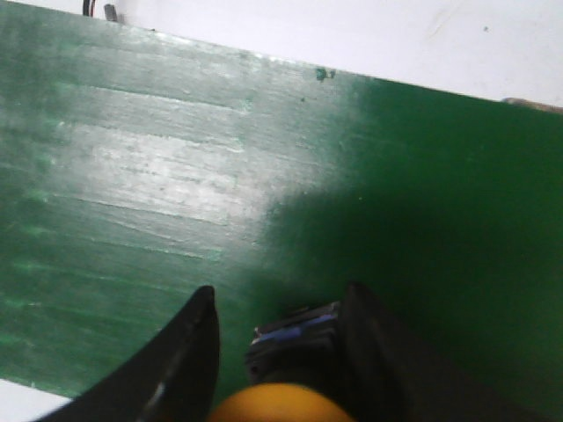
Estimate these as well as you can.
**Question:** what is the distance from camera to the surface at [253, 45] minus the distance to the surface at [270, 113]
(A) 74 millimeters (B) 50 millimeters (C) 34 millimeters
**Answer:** A

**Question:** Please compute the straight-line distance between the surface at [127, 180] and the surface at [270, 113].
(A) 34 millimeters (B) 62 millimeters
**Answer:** B

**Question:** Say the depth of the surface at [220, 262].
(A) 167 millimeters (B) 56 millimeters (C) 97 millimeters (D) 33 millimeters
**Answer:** A

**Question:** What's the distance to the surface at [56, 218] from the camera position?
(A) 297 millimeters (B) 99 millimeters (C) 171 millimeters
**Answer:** C

